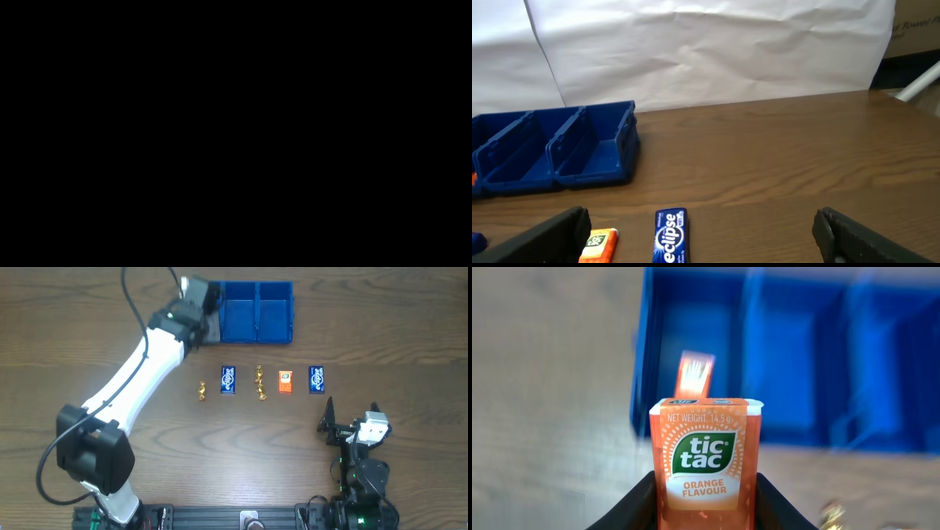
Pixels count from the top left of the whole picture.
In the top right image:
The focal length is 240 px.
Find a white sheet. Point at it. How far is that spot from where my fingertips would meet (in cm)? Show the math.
Where the fingertips would meet: at (705, 207), depth ≈ 9.9 cm
White sheet: at (706, 50), depth ≈ 56.3 cm
Forward = object depth - fingertip depth = 56.3 - 9.9 = 46.4 cm
Right of the fingertips ≈ 0.4 cm
Down from the fingertips ≈ -22.6 cm
Distance = √(forward² + right² + down²) = √(46.4² + 0.4² + (-22.6)²) = 51.6 cm
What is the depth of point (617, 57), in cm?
54.9
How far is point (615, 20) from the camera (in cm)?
51.2
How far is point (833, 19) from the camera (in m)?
0.56
